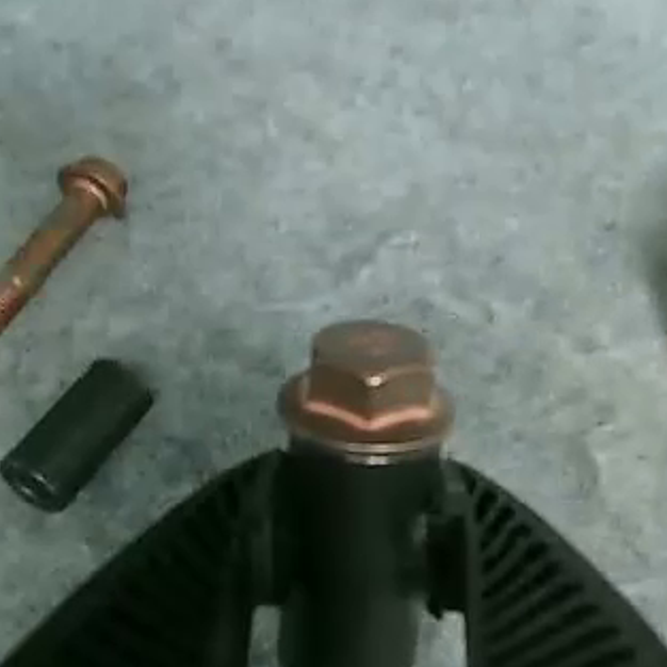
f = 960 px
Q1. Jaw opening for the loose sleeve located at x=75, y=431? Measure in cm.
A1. It measures about 1.8 centimeters.

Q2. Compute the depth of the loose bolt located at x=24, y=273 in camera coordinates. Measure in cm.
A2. The depth is 25.0 centimeters.

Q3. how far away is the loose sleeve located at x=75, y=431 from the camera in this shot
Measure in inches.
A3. It's roughly 8.6 inches from the lens.

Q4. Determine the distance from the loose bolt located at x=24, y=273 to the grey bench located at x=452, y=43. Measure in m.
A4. About 0.179 meters.

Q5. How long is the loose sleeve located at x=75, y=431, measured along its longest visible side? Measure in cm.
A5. Roughly 3.7 centimeters.

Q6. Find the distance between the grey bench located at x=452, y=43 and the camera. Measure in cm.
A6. It's 35.5 centimeters away.

